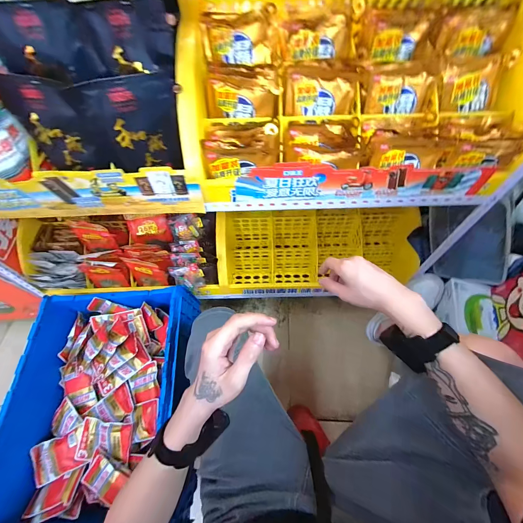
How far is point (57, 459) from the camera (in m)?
0.663
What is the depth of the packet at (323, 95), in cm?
52.2
